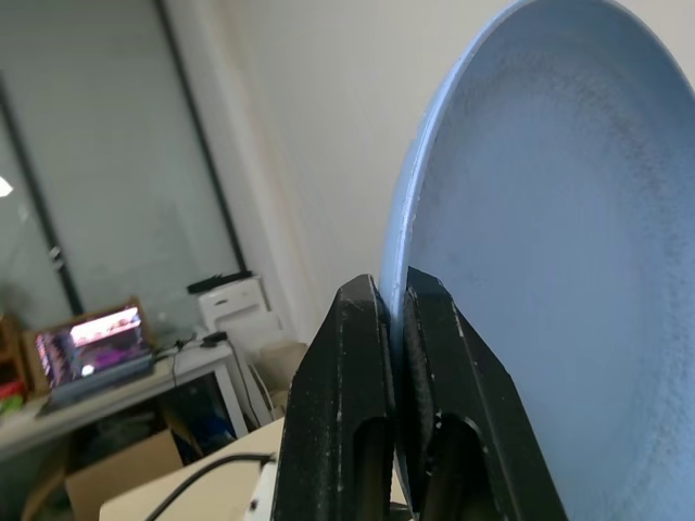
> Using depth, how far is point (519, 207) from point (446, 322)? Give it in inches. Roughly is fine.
3 inches.
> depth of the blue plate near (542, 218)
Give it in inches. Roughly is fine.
6 inches.
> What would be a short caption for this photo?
Robot gripper holding a blue plate
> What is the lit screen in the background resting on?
A white desk
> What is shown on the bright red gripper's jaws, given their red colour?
The gripper's jaws are black, not red.
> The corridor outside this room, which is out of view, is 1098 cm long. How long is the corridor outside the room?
1098 cm
